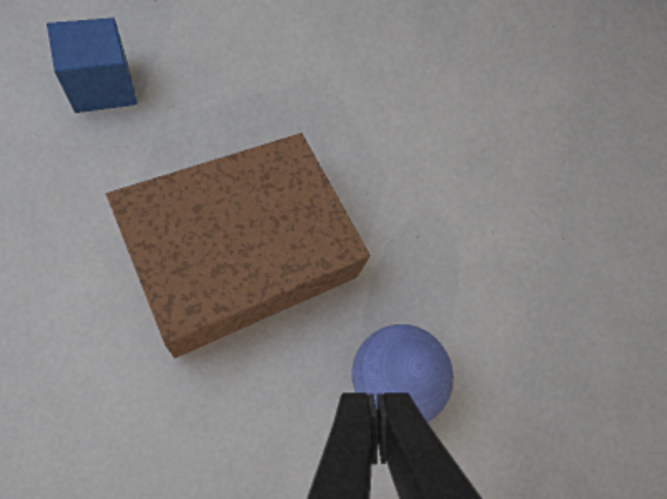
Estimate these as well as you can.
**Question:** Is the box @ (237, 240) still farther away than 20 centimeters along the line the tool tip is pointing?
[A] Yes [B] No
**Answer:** [B]

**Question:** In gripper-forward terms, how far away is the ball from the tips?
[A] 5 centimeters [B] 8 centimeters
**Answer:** [B]

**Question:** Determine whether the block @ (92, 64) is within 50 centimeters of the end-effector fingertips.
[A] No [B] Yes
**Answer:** [B]

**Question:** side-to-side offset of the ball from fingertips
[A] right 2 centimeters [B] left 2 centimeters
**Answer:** [A]

